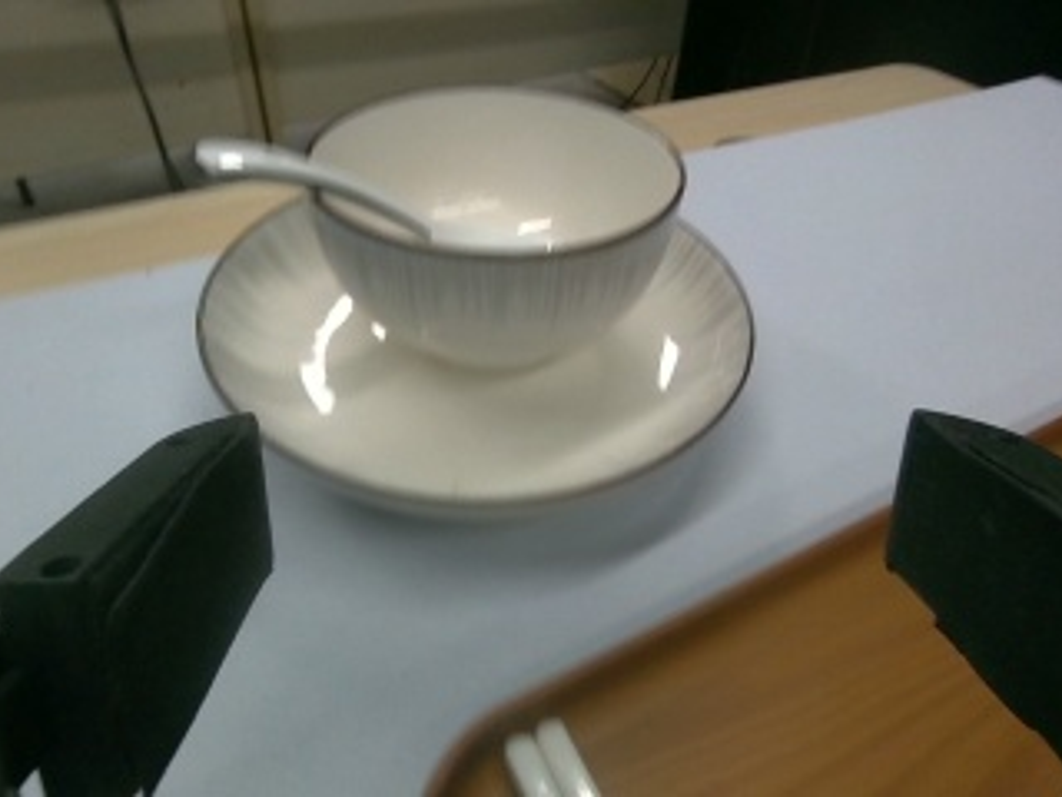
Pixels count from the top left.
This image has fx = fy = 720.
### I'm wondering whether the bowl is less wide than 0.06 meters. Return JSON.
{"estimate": false}

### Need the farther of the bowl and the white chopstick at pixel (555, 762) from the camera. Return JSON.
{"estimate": "bowl"}

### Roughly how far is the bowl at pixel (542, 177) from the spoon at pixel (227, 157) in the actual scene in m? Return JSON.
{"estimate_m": 0.12}

